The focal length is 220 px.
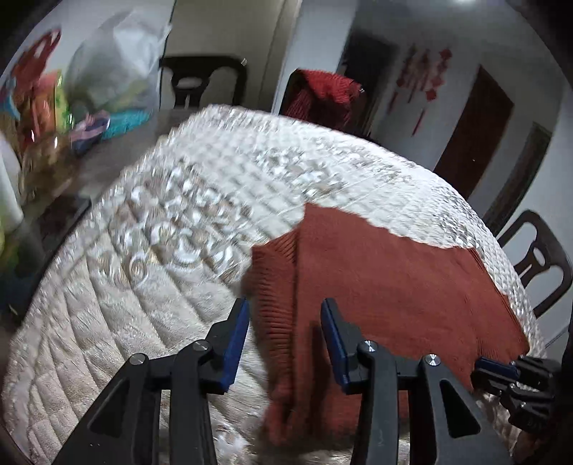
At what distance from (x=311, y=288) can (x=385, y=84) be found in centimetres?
391.3

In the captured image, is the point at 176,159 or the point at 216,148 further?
the point at 216,148

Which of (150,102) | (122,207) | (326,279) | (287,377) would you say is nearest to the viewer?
(287,377)

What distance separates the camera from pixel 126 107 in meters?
0.421

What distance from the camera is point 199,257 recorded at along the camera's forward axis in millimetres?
167

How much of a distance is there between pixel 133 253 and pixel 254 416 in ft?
0.496

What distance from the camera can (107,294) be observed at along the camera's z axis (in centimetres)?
12.1

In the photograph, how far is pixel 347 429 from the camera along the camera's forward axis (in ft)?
0.287

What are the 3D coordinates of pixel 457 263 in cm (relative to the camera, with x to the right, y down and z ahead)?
(23.7, 2.4, 23.0)

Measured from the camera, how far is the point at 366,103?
293.8cm

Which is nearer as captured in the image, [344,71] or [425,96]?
[425,96]

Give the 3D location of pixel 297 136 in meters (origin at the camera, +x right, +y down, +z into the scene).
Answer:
(0.031, -0.239, 0.438)

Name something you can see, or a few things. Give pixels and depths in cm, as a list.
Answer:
- ribbed hem (272,307): 13.5 cm

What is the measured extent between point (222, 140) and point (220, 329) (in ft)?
1.127

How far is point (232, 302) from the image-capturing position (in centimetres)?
14.8

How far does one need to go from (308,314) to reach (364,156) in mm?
448

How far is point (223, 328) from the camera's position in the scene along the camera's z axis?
9.3 cm

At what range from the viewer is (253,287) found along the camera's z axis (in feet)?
0.530
